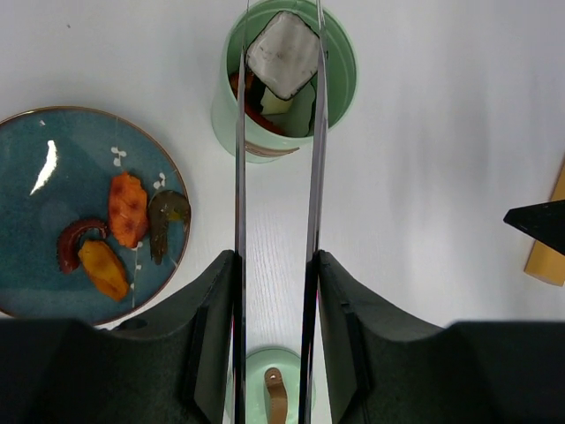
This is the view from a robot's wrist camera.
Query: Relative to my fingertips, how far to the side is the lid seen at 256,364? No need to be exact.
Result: 30 millimeters to the left
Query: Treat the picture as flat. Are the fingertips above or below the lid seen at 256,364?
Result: above
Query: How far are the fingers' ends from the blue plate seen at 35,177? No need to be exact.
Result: 312 millimeters
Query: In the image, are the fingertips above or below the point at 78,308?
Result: above
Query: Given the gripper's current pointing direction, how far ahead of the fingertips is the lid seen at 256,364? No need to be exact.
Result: 43 millimeters
